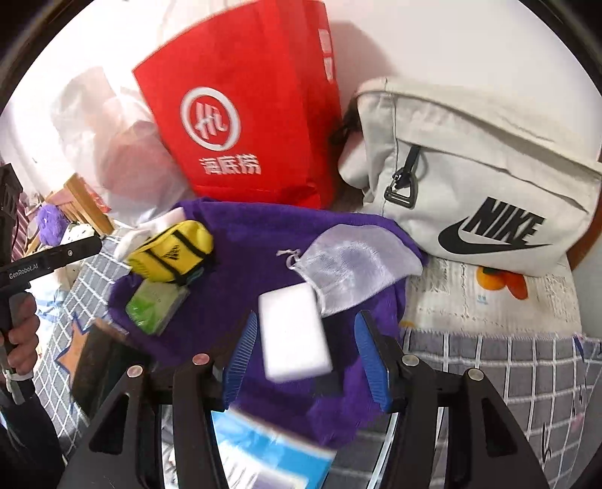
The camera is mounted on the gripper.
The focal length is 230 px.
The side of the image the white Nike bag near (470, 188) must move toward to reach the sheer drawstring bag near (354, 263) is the left.
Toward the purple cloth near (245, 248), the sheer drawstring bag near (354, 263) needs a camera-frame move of 4.7 in left, 0.6 in up and 3.6 in forward.
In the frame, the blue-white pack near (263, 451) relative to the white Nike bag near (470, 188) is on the left.
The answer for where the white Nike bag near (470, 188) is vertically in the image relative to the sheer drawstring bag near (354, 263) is up.
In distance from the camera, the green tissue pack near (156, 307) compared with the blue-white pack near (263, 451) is farther.
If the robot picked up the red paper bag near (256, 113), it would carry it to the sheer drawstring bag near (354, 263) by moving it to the right in the frame.
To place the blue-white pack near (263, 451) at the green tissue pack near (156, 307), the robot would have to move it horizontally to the left in the image.
